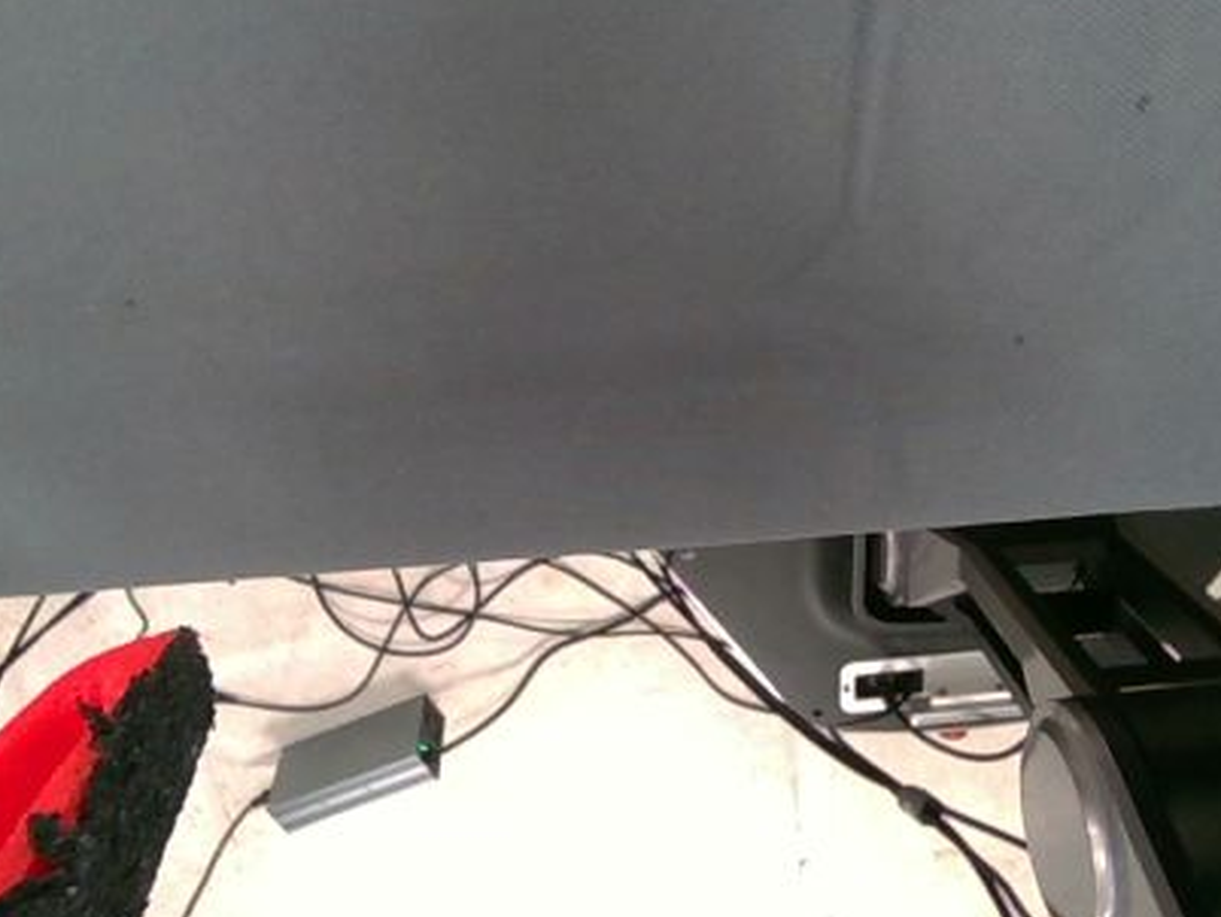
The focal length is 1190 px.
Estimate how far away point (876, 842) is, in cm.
158.3
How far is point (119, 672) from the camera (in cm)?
8.4
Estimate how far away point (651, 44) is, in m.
0.184
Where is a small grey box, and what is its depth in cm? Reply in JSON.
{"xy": [384, 751], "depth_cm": 136.5}
